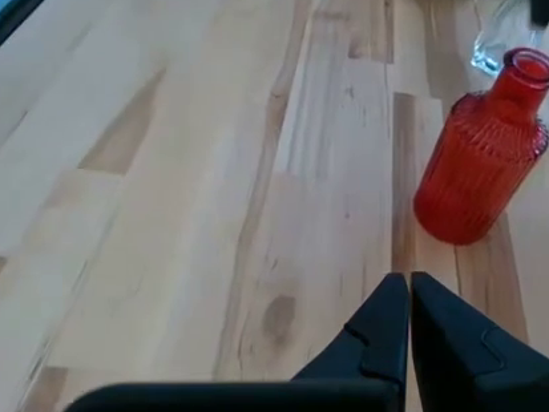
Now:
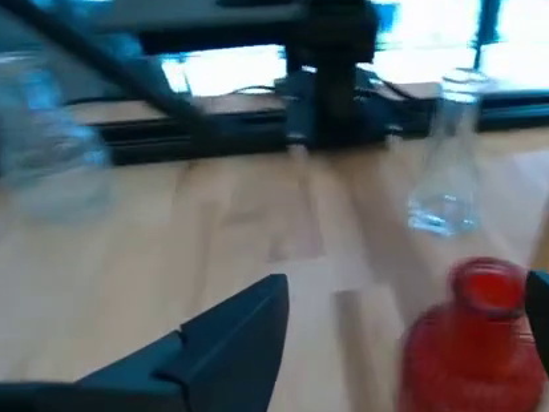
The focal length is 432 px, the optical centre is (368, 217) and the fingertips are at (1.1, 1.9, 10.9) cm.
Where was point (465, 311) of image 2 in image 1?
[511, 80]
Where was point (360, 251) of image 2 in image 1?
[423, 69]
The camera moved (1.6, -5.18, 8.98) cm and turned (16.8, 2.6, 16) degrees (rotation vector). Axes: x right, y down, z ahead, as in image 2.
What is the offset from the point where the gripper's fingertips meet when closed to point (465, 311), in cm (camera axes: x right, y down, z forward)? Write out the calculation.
In image 1: (511, 80)
Lens distortion: small
With the camera's turn undone = (511, 80) rotated by (-16.8, -2.6, -16) degrees = (459, 182)
Parallax in y = 182 - 311 = -129 px
Pixels from centre = 182 - 217 = -35 px
Depth = (focal length * move down - pixels from centre * move ahead) / parallax = (432 * (-5.18) - (-35) * 8.98) / (-129) = (-2237.76 - (-314.3)) / (-129) = -1923.46 / (-129) = 14.9 cm
Right of the camera = (x - centre x) * depth / focal length = (465 - 368) * 14.9 / 432 = 3.3 cm
Down from the camera = (y - centre y) * depth / focal length = (311 - 217) * 14.9 / 432 = 3.2 cm
From the fingertips = (right, down, depth) - fingertips = (3.3, 3.2, 14.9) - (1.1, 1.9, 10.9) = (2.2, 1.3, 4.0) cm
Between the fingers? no
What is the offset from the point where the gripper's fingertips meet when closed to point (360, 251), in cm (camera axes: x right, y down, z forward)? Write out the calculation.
In image 1: (423, 69)
Lens distortion: small
With the camera's turn undone = (423, 69) rotated by (-16.8, -2.6, -16) degrees = (377, 194)
Parallax in y = 194 - 251 = -57 px
Pixels from centre = 194 - 217 = -23 px
Depth = (focal length * move down - pixels from centre * move ahead) / parallax = (432 * (-5.18) - (-23) * 8.98) / (-57) = (-2237.76 - (-206.54)) / (-57) = -2031.22 / (-57) = 35.6 cm
Right of the camera = (x - centre x) * depth / focal length = (360 - 368) * 35.6 / 432 = -0.7 cm
Down from the camera = (y - centre y) * depth / focal length = (251 - 217) * 35.6 / 432 = 2.8 cm
From the fingertips = (right, down, depth) - fingertips = (-0.7, 2.8, 35.6) - (1.1, 1.9, 10.9) = (-1.8, 0.9, 24.7) cm
Between the fingers? no
